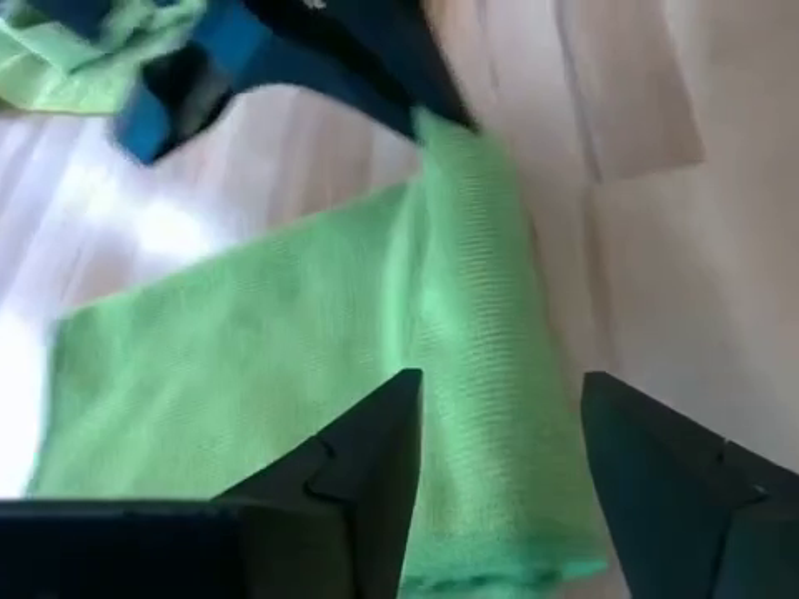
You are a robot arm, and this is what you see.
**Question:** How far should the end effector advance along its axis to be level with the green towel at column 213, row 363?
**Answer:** 8.3 centimetres

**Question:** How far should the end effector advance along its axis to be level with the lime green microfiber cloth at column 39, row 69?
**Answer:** 29.7 centimetres

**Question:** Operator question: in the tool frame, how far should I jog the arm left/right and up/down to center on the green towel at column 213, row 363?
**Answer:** left: 10.3 centimetres, down: 3.3 centimetres

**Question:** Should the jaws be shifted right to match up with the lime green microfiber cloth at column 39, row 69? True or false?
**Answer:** false

